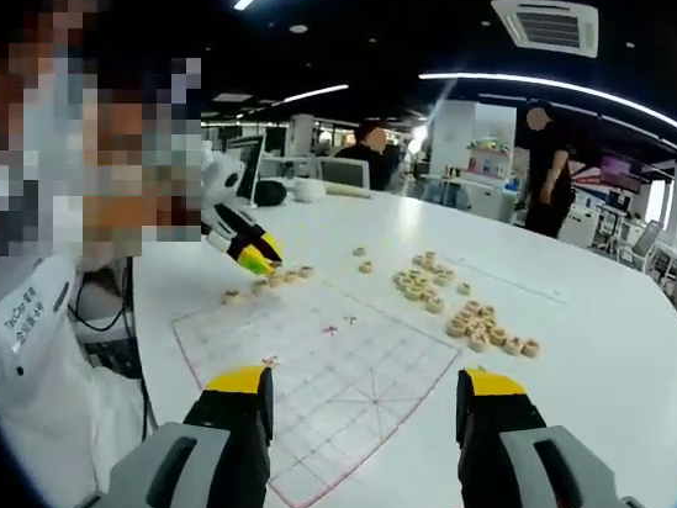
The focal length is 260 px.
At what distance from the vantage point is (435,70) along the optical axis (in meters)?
3.22

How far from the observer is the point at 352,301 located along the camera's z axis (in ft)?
1.24

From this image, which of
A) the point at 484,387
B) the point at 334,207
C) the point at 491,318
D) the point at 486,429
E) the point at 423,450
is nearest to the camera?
the point at 486,429

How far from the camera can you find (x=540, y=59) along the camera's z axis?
5.812ft

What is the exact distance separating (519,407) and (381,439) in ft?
0.50

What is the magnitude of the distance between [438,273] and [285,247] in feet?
1.07

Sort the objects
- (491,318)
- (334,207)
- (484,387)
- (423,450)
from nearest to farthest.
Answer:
(484,387), (423,450), (491,318), (334,207)

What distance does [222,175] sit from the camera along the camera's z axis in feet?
1.00

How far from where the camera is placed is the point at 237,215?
1.193ft

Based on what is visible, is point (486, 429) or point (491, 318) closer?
point (486, 429)

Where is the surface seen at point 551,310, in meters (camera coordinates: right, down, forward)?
(0.370, 0.102, 0.334)

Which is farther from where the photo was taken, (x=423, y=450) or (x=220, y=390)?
(x=423, y=450)

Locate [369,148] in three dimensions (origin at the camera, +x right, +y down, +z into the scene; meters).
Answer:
(0.226, -0.813, 1.873)

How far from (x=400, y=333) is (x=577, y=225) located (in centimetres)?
293.1

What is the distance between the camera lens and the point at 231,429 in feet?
0.20

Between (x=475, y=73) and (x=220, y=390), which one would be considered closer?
(x=220, y=390)

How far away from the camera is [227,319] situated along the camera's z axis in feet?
1.04

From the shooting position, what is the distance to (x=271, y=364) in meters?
0.25

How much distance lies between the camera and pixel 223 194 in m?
0.33

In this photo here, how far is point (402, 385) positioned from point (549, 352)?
0.716 feet

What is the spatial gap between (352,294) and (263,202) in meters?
0.65

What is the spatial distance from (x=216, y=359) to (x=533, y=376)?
14.27 inches

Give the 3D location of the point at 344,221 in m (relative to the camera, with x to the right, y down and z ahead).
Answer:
(0.018, -0.098, 0.777)
